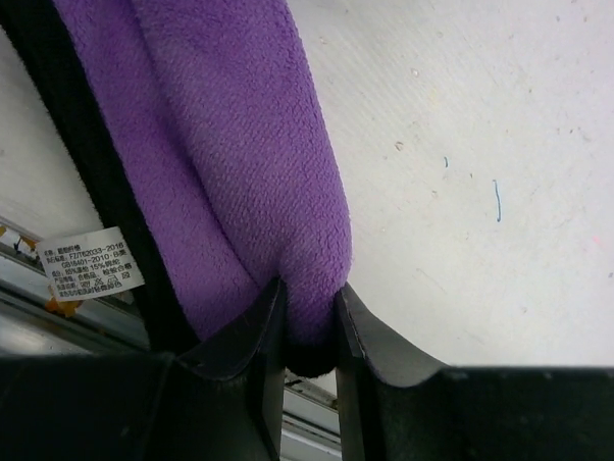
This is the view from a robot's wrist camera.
So is the spot at pixel (x=510, y=215) further from the camera than 35cm, would you say? no
Checking: how far is the white label at (x=90, y=267) from my camera right now? approx. 13.7cm
For the log: distance between the spot at pixel (x=123, y=92) and the spot at pixel (x=290, y=382)? approx. 13.1cm
Along the viewing direction, how far away is the spot at pixel (x=133, y=389)? approx. 3.5cm
How far back from the lens is the purple towel at (x=236, y=144)? approx. 12.7cm
So which is further, the spot at pixel (x=290, y=382) or the spot at pixel (x=123, y=92)? the spot at pixel (x=290, y=382)
The spot at pixel (x=394, y=449) — depth? approx. 5.8cm
Report the depth value at the spot at pixel (x=398, y=90). approx. 18.7cm
